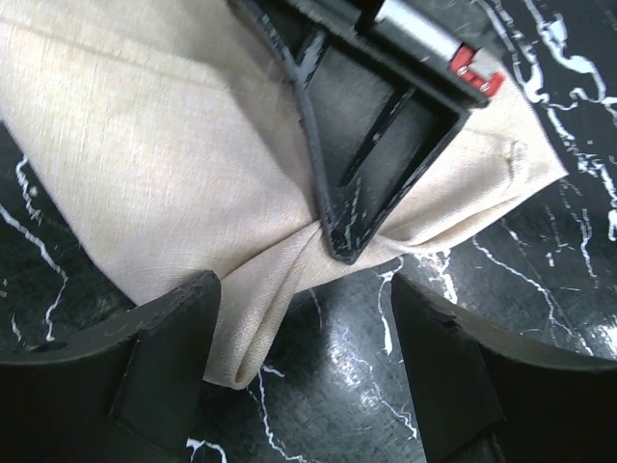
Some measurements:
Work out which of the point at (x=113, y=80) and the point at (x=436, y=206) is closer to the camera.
The point at (x=113, y=80)

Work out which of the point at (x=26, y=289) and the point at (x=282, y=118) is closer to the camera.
The point at (x=26, y=289)

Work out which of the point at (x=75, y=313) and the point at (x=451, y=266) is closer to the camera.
The point at (x=75, y=313)

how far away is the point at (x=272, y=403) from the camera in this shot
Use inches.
6.8 in

